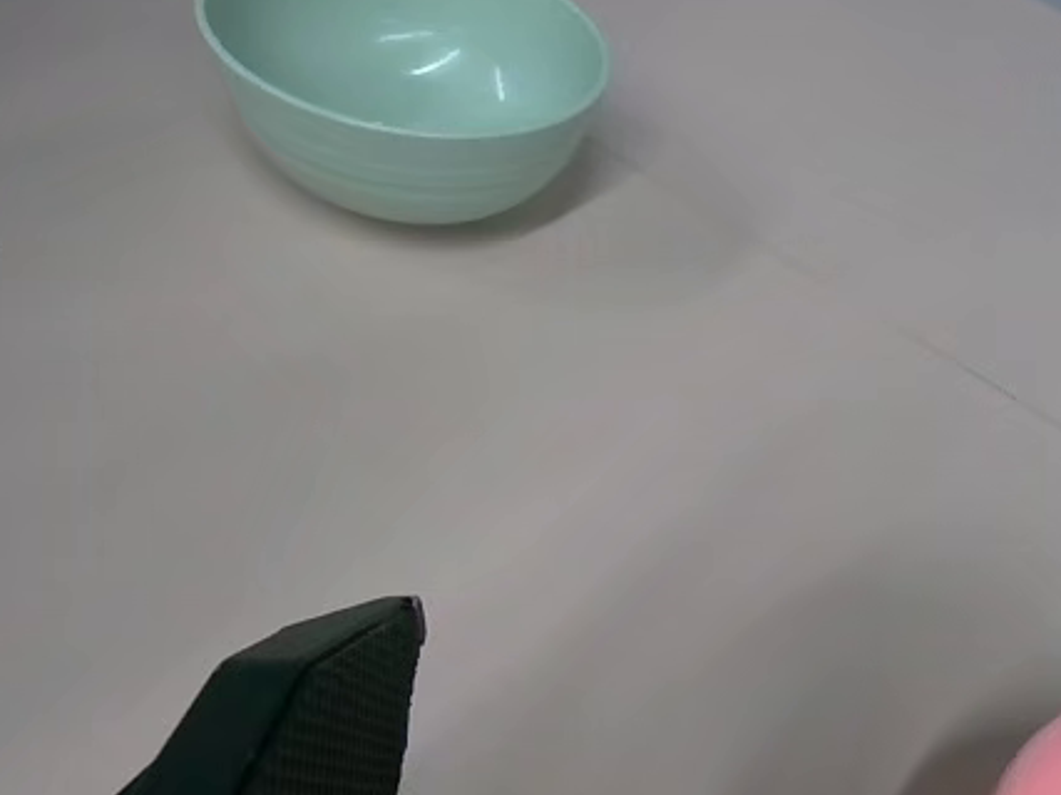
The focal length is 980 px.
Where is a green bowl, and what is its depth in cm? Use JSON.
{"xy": [421, 83], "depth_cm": 37.1}
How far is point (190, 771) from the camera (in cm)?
6.6
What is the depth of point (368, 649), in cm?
8.7
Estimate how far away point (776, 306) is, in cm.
36.2
